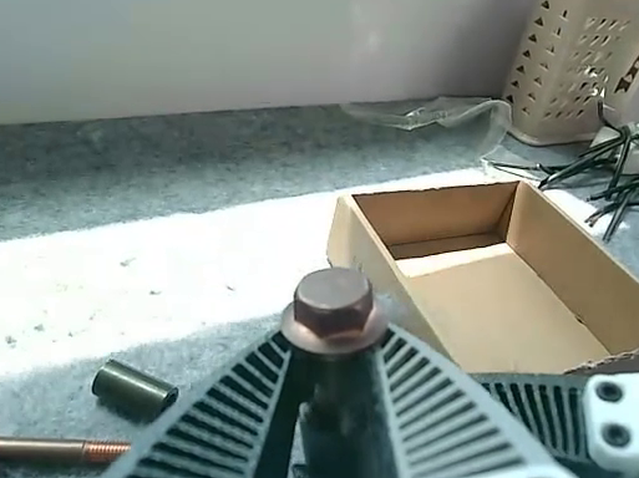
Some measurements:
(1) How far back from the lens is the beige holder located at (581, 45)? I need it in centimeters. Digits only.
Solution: 51.4
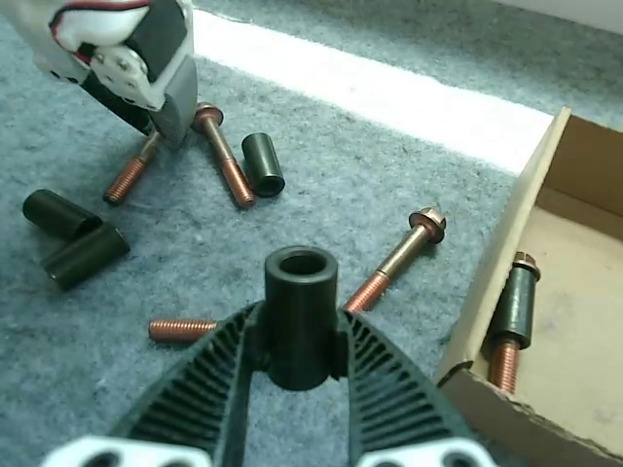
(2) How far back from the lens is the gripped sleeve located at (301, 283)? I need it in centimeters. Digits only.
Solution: 10.7
